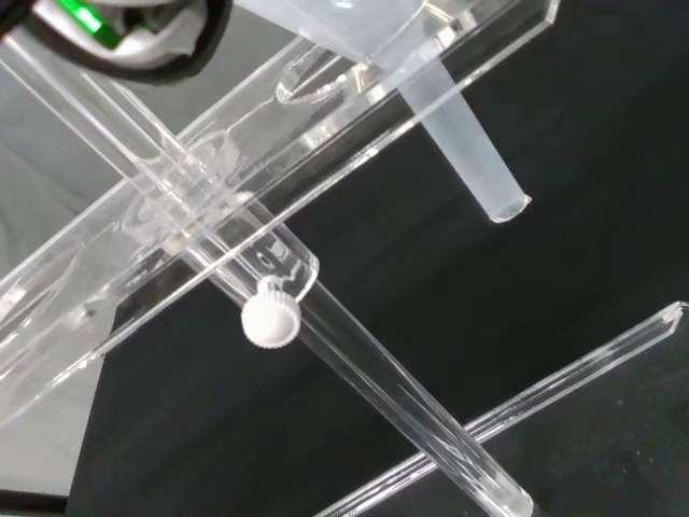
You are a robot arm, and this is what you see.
Q1. At what distance from the camera does the surface at (280, 386) appear?
A1. 42.4 cm

Q2. How far do you reckon the surface at (484, 273) is from the surface at (432, 91)?
A2. 26.5 cm

Q3. the camera and the surface at (593, 429) less than 60 cm apart?
A3. yes

Q4. Nearer to camera: the surface at (575, 24), or the surface at (432, 91)?
A4. the surface at (432, 91)

Q5. What's the camera depth reading for the surface at (278, 463)?
A5. 37.4 cm

Q6. Let me know the depth of the surface at (103, 459).
A6. 50.4 cm

Q7. how far is it the surface at (593, 429) to the surface at (575, 24)
A7. 36.3 cm

